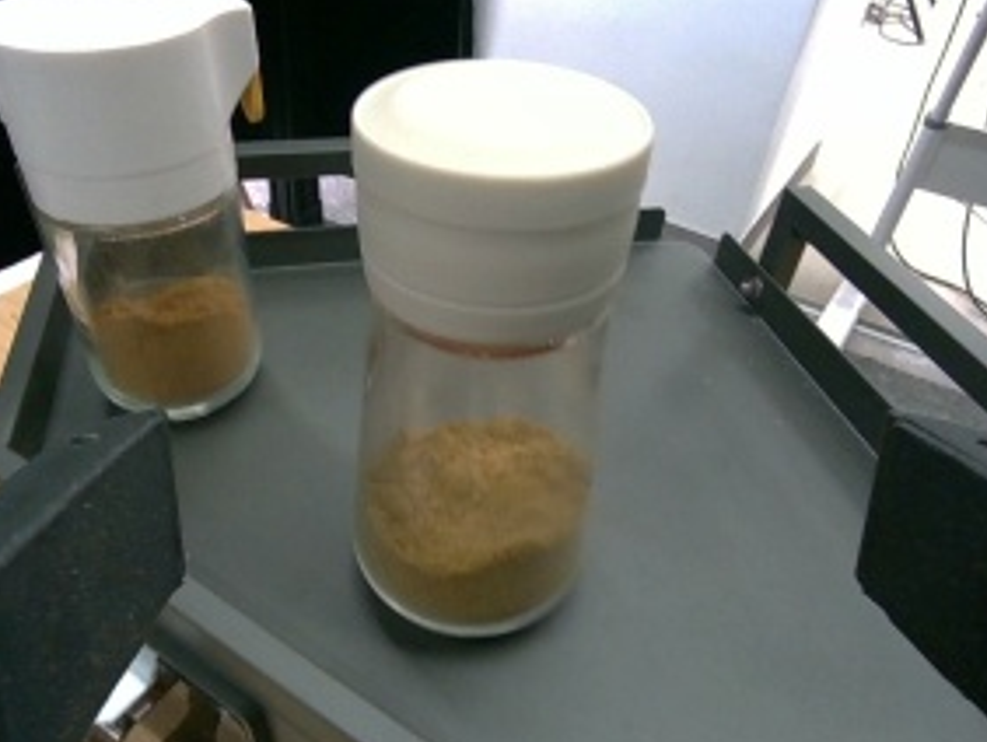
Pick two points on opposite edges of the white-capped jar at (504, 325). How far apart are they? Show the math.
Real size ≈ 13.4 cm
Endpoints: (504, 61), (504, 631)
Size in pixels = 631 - 61 = 570 px
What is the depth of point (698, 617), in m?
0.21
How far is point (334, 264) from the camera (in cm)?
33.6
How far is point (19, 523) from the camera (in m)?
0.07
